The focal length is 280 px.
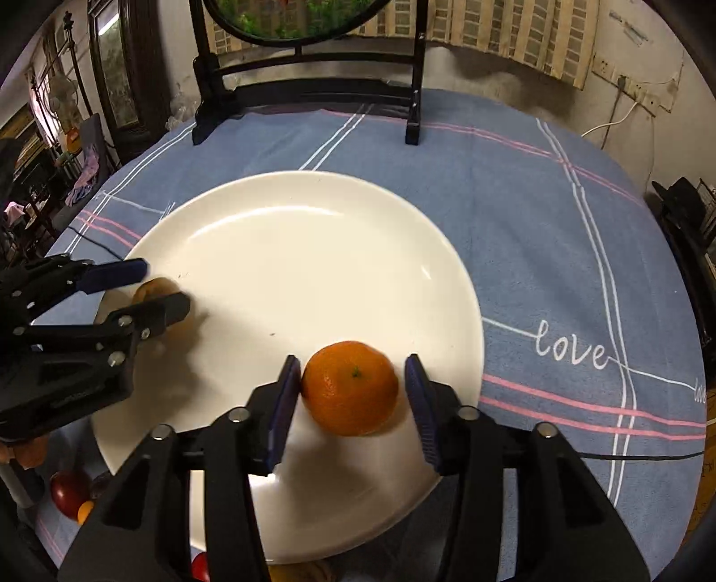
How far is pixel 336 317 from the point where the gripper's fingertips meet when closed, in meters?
0.04

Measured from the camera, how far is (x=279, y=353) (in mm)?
153

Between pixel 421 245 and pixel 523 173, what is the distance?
204mm

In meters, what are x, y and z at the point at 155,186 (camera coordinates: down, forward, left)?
(-0.142, 0.278, 0.267)

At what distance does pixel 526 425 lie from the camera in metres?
0.12

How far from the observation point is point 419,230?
0.17 meters

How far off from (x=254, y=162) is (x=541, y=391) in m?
0.33

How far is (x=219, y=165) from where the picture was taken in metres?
0.27

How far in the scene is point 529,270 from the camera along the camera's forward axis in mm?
181

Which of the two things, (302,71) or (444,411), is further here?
(302,71)

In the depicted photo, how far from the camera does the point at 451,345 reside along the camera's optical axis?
0.13 m

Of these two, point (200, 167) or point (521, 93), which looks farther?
point (521, 93)

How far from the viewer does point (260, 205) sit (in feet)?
0.67

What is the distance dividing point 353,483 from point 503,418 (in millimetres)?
90

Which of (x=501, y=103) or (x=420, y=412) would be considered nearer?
(x=420, y=412)

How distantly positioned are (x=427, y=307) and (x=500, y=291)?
0.07 metres

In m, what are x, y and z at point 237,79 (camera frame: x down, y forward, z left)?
(-0.955, 0.881, 0.524)

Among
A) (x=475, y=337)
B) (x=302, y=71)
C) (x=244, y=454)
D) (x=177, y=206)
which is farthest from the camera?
(x=302, y=71)

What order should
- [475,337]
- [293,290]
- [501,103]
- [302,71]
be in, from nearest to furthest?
[475,337] < [293,290] < [501,103] < [302,71]

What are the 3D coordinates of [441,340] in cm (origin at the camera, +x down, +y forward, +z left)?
(2.5, 13.8, -4.6)

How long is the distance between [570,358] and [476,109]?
1.360 feet

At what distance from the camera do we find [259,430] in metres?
0.07

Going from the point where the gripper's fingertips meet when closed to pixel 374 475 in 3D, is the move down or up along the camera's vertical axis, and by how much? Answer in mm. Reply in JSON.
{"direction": "down", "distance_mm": 50}

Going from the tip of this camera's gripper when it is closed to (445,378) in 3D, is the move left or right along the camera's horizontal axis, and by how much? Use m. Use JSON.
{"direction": "right", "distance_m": 0.043}

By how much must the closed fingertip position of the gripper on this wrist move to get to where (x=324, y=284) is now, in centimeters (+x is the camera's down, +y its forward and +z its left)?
(-4.2, 4.7, 2.0)

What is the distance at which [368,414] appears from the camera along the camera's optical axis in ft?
0.35

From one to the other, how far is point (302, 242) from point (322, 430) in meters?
0.13
